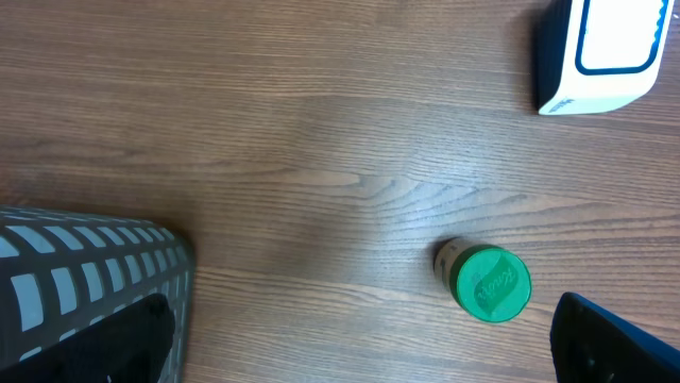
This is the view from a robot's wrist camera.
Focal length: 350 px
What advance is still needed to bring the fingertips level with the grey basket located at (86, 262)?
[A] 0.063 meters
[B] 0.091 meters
[B] 0.091 meters
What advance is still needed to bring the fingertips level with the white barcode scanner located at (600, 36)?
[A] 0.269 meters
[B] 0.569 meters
[A] 0.269 meters
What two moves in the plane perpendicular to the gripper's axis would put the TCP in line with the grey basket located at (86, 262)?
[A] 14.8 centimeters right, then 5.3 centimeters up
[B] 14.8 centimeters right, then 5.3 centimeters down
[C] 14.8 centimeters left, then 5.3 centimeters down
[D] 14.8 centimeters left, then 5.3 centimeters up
[C] 14.8 centimeters left, then 5.3 centimeters down
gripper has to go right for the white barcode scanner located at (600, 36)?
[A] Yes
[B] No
[A] Yes
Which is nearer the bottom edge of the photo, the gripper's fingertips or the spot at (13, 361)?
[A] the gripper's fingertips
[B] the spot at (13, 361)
[B] the spot at (13, 361)
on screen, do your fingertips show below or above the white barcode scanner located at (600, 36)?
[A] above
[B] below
[B] below
